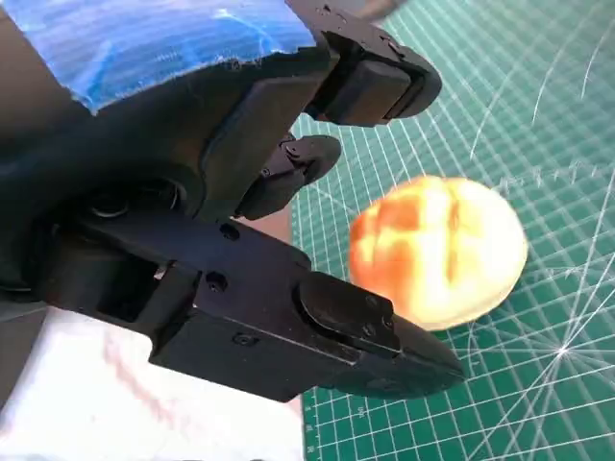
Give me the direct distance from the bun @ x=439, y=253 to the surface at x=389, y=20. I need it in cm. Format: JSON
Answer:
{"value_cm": 29.2}
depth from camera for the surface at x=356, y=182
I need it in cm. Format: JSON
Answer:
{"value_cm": 26.3}
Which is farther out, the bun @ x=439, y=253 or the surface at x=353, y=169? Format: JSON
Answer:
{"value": "surface at x=353, y=169"}
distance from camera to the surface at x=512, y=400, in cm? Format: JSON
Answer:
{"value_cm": 14.3}
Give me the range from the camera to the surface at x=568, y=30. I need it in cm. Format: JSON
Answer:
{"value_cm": 21.6}
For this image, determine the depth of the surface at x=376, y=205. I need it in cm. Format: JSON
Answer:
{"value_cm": 17.9}
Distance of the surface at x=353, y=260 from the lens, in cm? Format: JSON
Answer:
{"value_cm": 16.9}
